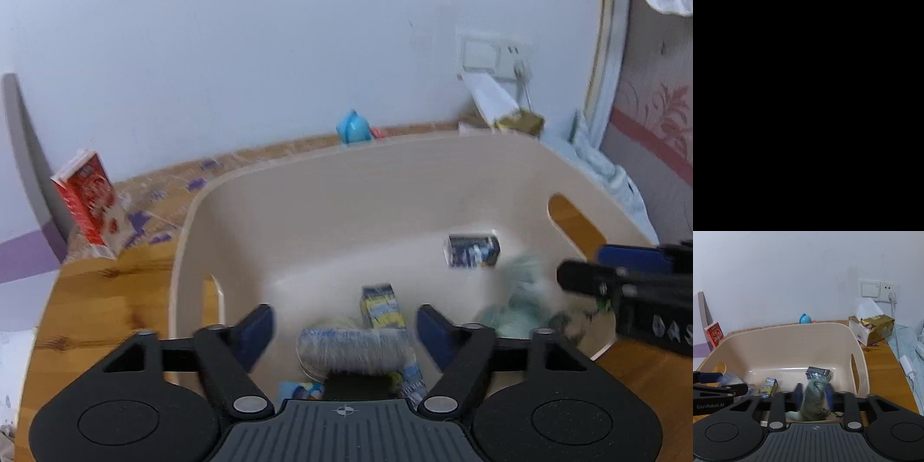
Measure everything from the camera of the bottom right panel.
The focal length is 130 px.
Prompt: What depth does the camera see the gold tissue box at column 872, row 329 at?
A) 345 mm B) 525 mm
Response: A

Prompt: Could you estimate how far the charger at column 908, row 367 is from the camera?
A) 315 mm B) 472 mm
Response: A

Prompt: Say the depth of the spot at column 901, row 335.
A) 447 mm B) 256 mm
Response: A

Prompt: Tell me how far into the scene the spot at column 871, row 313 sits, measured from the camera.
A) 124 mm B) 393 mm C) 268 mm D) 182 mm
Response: B

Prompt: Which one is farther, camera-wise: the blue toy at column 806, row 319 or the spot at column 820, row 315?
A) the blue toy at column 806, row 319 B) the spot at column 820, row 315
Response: B

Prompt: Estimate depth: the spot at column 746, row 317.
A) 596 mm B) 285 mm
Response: A

